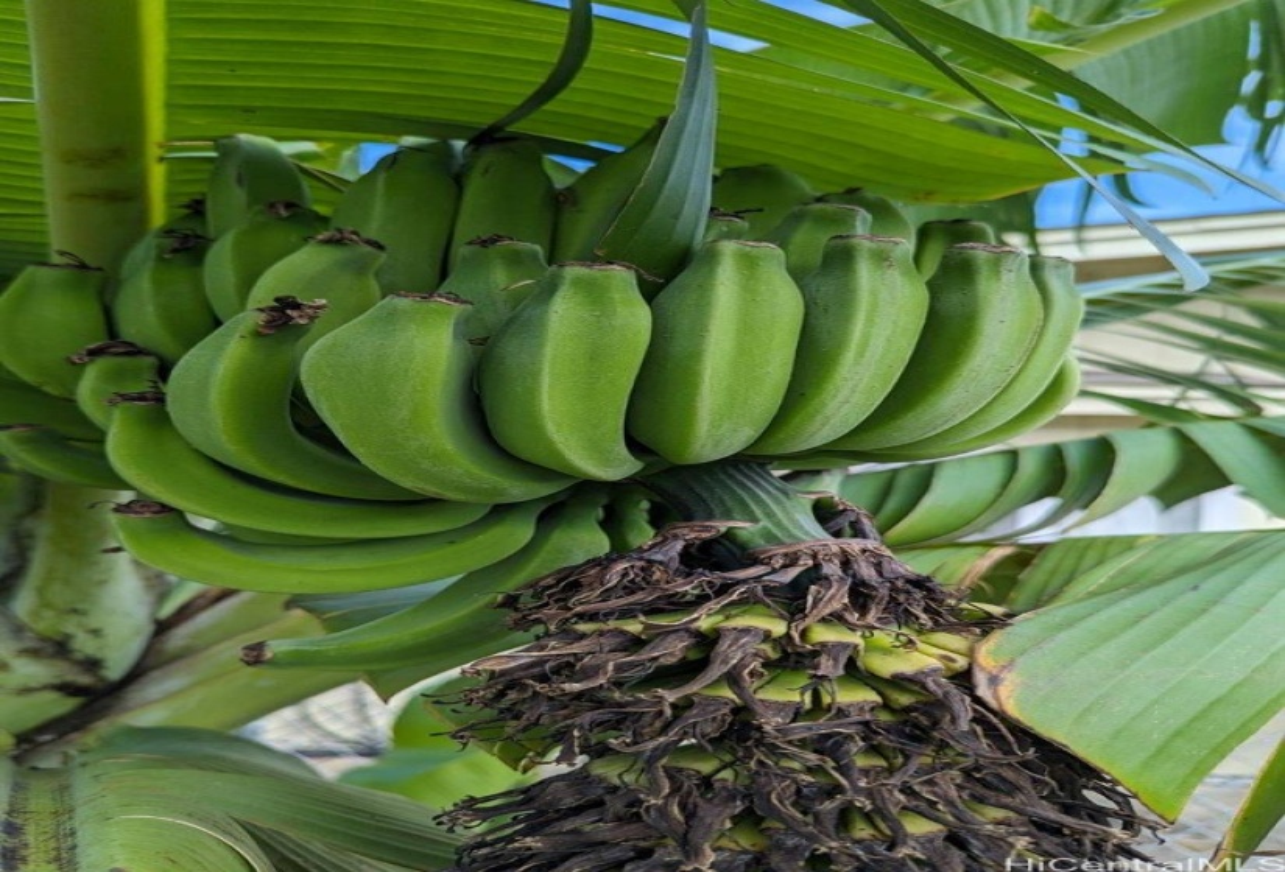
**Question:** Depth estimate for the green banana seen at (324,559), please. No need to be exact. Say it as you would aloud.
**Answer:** six hundred fifty-three millimetres

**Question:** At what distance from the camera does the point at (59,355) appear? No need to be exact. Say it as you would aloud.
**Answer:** six hundred eighty-four millimetres

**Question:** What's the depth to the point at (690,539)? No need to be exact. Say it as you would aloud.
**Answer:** six hundred twenty-eight millimetres

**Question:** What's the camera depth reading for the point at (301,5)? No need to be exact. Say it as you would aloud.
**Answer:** six hundred eighty-seven millimetres

